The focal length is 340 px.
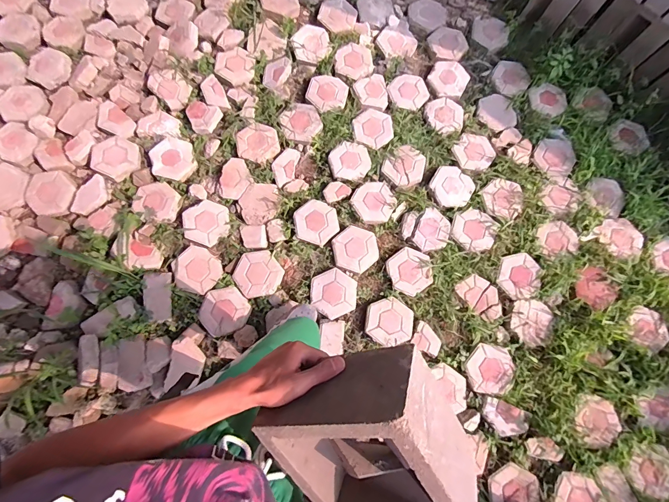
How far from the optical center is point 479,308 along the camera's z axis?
58.17 inches

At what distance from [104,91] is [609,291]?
252.7cm

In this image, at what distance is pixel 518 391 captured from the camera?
139.6cm

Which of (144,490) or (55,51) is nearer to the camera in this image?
(144,490)

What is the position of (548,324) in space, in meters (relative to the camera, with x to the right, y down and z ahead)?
(0.926, 0.318, 1.456)

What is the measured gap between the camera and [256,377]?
40.6cm

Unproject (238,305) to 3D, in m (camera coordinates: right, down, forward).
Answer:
(-0.414, 0.236, 1.452)

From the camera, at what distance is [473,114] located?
167.7 centimetres

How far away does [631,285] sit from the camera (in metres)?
1.47

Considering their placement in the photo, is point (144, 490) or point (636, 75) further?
point (636, 75)

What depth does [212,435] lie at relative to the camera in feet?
1.51

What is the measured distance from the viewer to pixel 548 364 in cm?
140.2

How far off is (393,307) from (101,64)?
186.5cm

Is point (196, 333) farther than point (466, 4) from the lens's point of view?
No

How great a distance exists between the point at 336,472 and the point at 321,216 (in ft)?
3.82

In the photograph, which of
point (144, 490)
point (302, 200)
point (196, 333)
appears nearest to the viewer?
point (144, 490)

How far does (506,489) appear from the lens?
52.13 inches

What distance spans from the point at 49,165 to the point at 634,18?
8.669 feet

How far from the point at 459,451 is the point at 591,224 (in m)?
1.54

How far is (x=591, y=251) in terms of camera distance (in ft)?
4.92

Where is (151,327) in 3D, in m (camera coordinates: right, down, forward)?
(-0.763, 0.320, 1.405)

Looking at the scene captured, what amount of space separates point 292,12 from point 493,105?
1.14 m

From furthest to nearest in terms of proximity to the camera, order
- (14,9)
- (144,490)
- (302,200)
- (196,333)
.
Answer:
1. (14,9)
2. (302,200)
3. (196,333)
4. (144,490)
